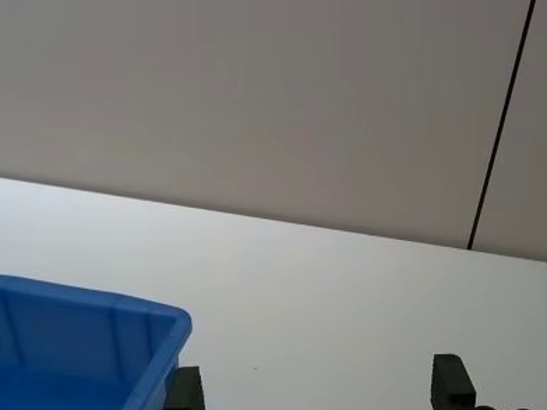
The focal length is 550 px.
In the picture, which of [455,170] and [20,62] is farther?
[20,62]

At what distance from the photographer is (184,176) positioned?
59.7 cm

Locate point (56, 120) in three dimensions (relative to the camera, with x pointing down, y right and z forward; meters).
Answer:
(-0.090, -0.231, 0.604)

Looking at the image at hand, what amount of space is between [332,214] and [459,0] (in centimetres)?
23.4

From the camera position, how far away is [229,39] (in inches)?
20.44

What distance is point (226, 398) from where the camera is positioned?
0.373 metres

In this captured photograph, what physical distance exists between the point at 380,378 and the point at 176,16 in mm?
368

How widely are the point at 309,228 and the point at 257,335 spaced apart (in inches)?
6.79

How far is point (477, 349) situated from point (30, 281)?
0.331m

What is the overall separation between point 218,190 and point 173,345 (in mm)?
296

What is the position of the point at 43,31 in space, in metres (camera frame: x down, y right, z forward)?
(-0.170, -0.225, 0.560)

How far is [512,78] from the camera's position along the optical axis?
18.82 inches

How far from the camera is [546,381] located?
39.3cm

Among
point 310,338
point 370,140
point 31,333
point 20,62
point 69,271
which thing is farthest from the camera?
point 20,62

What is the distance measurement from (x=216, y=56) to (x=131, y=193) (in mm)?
189

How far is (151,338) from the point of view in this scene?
0.347 metres

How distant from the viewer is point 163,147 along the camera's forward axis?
0.587 meters

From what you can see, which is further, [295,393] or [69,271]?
[69,271]

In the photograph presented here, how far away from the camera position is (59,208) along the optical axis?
58.7cm

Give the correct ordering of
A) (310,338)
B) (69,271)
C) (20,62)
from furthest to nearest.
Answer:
(20,62)
(69,271)
(310,338)

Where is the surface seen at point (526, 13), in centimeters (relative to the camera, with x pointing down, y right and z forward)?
(-15.7, 20.8, 44.7)

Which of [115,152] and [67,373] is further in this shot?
[115,152]

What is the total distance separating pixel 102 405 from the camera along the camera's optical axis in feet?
1.174
